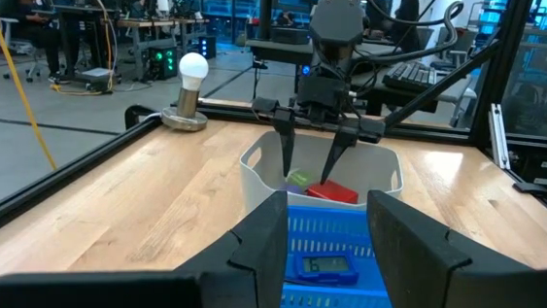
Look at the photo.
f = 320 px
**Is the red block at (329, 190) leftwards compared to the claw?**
no

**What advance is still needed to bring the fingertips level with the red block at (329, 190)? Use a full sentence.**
The approach-axis offset between the TCP and the red block at (329, 190) is 28.9 centimetres.

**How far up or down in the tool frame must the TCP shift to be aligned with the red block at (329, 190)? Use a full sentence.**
The TCP, moving up or down in gripper coordinates to center on the red block at (329, 190), needs to go 15.0 centimetres down.

